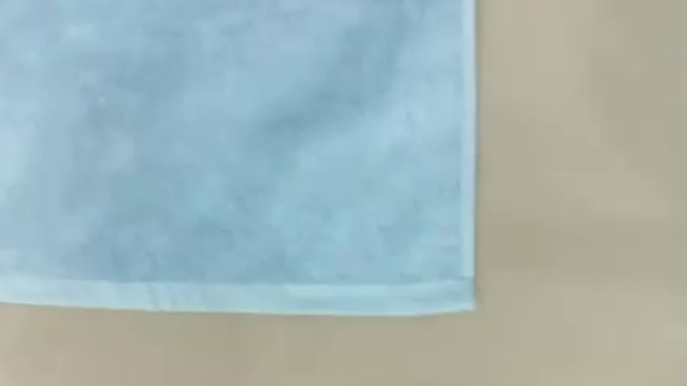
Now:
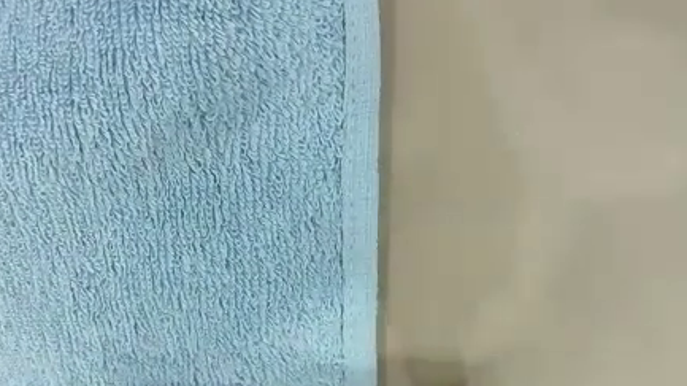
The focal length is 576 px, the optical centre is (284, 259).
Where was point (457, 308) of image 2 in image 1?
[510, 204]
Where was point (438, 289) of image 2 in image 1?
[501, 195]
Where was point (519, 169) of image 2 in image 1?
[532, 144]
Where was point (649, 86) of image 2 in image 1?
[586, 110]
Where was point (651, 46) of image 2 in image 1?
[586, 93]
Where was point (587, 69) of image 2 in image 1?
[558, 103]
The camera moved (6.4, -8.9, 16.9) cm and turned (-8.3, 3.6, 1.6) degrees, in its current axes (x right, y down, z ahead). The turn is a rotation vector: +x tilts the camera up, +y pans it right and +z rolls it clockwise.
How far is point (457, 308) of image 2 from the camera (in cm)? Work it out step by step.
Same point in image 1: (510, 204)
Lens distortion: too large to triangulate
Depth ≈ 13.3 cm
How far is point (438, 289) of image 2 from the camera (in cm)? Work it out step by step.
Same point in image 1: (501, 195)
Lens distortion: too large to triangulate
Depth ≈ 13.1 cm
